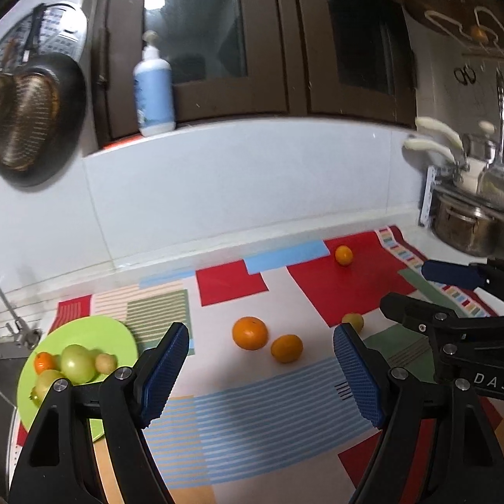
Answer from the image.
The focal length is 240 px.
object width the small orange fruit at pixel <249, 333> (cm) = 4.0
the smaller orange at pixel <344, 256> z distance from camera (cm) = 38.9
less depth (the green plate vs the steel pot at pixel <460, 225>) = green plate
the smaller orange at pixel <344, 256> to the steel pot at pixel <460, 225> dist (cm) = 31.5
